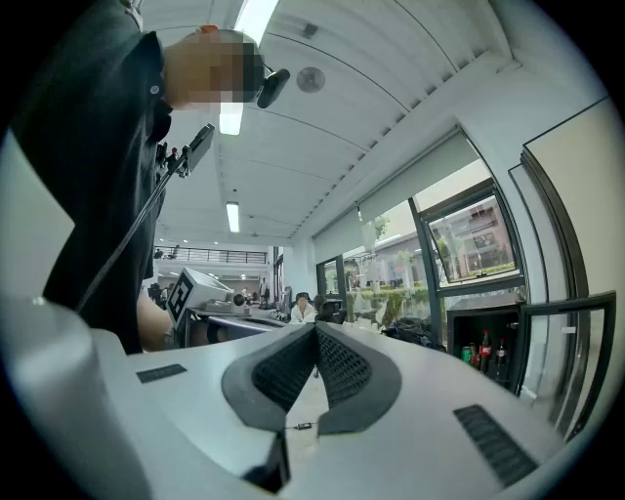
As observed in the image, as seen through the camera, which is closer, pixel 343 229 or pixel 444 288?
pixel 444 288

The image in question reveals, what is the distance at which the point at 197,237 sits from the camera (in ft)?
10.223

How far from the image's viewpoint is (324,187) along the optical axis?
2.393 meters

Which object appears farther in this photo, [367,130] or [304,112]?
[367,130]

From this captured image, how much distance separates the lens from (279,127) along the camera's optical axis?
1.319m

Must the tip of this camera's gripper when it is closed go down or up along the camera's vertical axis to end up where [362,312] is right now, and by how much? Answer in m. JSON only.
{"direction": "down", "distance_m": 1.007}

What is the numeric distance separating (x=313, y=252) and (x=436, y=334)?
289.1 cm

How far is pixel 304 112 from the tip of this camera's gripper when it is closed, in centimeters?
181.7

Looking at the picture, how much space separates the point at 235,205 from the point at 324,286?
242.5 cm

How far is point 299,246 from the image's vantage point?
393.6cm

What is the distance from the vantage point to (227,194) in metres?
2.235

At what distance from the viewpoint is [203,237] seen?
10.436 feet

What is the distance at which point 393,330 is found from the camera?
1453mm

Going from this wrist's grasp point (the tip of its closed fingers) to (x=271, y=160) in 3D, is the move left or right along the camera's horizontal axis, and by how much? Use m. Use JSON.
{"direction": "left", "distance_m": 0.567}

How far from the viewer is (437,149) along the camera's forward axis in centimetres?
114.5

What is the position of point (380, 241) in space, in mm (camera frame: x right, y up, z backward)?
(957, 118, -2055)

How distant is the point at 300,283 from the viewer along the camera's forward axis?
12.135 feet

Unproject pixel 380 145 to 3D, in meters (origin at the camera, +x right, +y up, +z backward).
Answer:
(0.813, 1.306, -1.524)

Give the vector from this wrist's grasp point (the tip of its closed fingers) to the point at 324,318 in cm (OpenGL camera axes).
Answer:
(12.8, -81.0, -163.2)

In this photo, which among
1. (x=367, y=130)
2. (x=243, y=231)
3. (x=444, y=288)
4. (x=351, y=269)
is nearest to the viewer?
(x=444, y=288)

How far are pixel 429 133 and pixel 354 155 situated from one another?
0.977m

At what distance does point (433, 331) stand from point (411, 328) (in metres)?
0.235

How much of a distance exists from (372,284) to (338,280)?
0.754 m

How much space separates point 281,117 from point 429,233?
78.59 inches

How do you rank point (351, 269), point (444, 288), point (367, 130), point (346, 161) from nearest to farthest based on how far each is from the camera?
point (444, 288) → point (367, 130) → point (346, 161) → point (351, 269)

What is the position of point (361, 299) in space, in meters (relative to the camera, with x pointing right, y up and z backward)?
(0.785, -0.833, -2.347)

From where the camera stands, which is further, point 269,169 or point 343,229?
point 343,229
